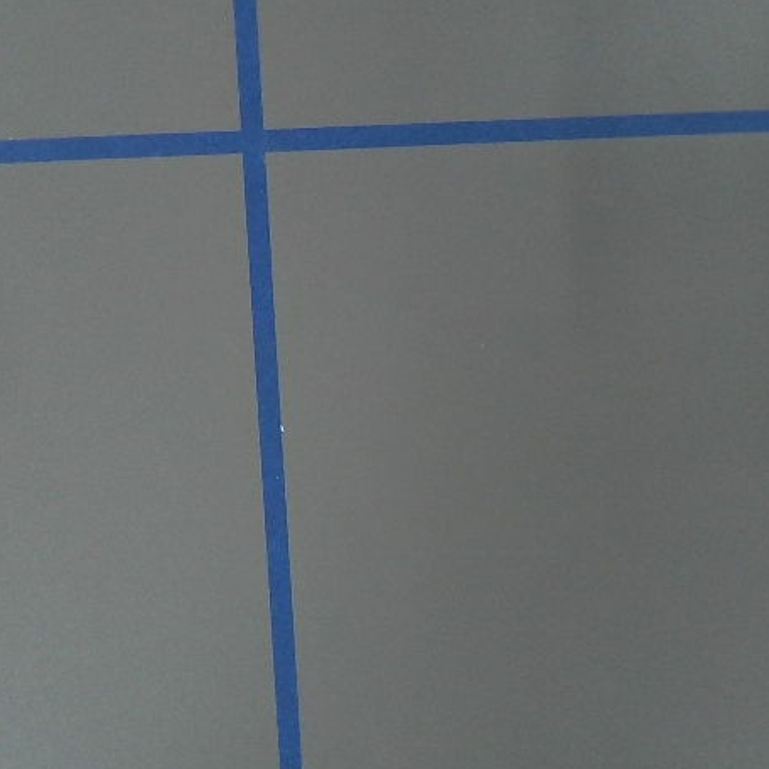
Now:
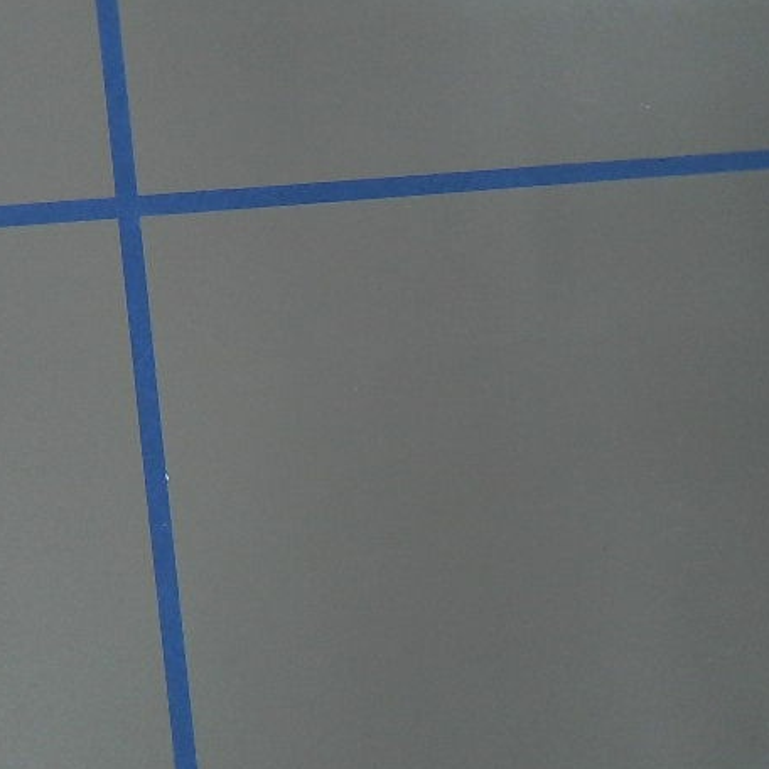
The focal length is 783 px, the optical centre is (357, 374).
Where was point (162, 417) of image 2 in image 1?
[280, 366]
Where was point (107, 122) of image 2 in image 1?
[235, 50]
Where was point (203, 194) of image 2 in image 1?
[332, 131]
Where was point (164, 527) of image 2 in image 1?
[276, 479]
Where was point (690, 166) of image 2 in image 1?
out of view
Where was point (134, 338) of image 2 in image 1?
[254, 281]
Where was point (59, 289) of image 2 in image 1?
[180, 226]
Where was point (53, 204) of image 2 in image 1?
[176, 137]
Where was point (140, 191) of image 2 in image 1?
[266, 125]
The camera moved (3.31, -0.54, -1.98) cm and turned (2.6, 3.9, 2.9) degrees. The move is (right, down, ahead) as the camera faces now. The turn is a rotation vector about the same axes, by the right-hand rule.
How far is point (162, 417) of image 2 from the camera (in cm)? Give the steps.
Match in image 1: (280, 366)
Lens distortion: small
Without the rotation = (280, 366) rotated by (-2.6, -3.9, -2.9) degrees = (226, 407)
Shift in x = 226 - 162 = 64 px
Pixels from centre = 226 - 357 = -131 px
Depth = (focal length * move right - pixels from centre * move ahead) / shift = (783 * 3.31 - (-131) * (-1.98)) / 64 = (2591.73 - 259.38) / 64 = 2332.35 / 64 = 36.4 cm
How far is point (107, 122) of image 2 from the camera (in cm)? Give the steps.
Match in image 1: (235, 50)
Lens distortion: small
Without the rotation = (235, 50) rotated by (-2.6, -3.9, -2.9) degrees = (167, 95)
Shift in x = 167 - 107 = 60 px
Pixels from centre = 167 - 357 = -190 px
Depth = (focal length * move right - pixels from centre * move ahead) / shift = (783 * 3.31 - (-190) * (-1.98)) / 60 = (2591.73 - 376.2) / 60 = 2215.53 / 60 = 36.9 cm
